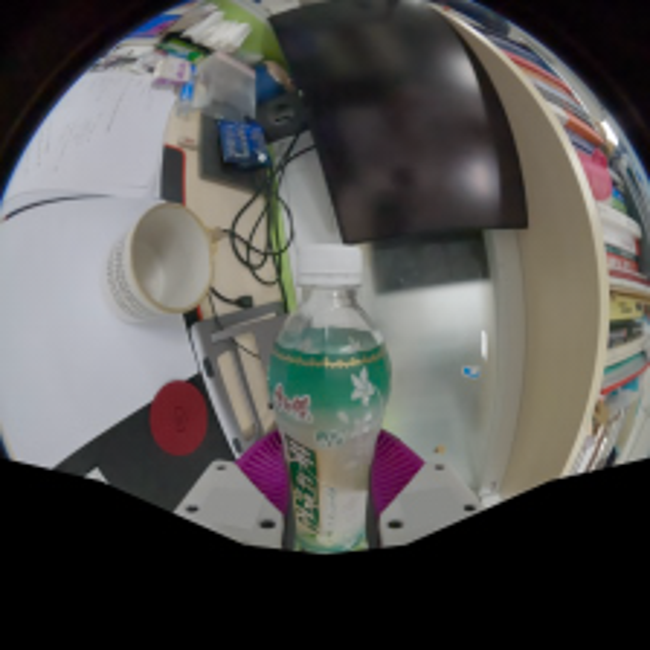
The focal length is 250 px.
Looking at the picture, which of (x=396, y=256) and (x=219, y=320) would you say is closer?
(x=219, y=320)

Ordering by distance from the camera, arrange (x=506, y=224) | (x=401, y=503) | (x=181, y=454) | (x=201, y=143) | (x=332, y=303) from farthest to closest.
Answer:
(x=506, y=224) > (x=201, y=143) > (x=181, y=454) > (x=332, y=303) > (x=401, y=503)

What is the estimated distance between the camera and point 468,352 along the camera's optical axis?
1.405 ft

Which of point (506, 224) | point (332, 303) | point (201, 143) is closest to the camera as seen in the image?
point (332, 303)

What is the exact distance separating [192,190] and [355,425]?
1.134 ft

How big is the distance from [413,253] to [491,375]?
287mm

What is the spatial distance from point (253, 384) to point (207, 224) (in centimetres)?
24.4

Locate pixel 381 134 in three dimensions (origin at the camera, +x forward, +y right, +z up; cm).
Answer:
(28.7, 8.1, 27.6)

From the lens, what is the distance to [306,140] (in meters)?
0.39

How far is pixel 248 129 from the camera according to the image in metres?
0.32

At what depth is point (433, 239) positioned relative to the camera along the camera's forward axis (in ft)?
1.34

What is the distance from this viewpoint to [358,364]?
0.310 feet

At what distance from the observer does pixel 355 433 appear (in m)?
0.10

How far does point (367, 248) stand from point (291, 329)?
38.7cm

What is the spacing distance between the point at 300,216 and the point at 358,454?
0.44m

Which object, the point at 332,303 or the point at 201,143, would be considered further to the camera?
the point at 201,143

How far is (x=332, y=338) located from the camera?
0.316 ft

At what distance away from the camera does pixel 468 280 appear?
0.40m

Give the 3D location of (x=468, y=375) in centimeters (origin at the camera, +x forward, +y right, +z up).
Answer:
(43.6, 28.1, -10.2)

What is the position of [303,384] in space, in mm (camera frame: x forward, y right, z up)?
(94, -8, -23)

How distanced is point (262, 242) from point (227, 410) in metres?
0.29

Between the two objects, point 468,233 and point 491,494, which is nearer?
point 468,233

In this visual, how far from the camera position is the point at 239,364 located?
337mm
